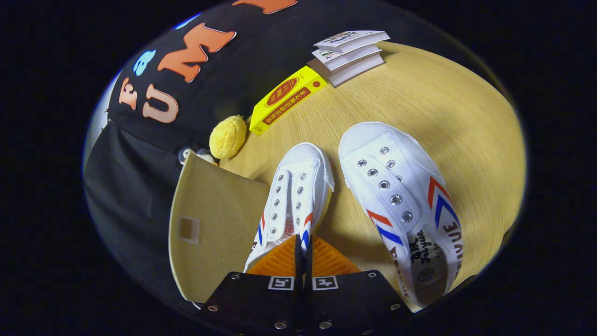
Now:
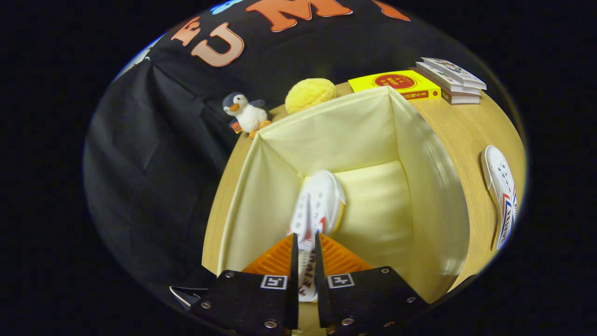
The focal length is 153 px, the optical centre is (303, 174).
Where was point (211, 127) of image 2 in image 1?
hidden
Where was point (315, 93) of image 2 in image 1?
[220, 138]
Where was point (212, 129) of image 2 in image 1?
hidden
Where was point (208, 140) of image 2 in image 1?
hidden
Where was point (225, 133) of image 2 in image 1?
hidden
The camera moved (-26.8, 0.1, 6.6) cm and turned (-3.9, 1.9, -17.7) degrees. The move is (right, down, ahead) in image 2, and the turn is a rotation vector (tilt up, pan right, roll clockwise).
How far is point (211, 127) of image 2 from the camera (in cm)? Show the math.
In image 1: hidden, so can't triangulate
Depth by eye: about 83.6 cm
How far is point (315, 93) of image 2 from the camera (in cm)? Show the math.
In image 1: (220, 138)
Lens distortion: too large to triangulate
Depth by eye: about 36.8 cm
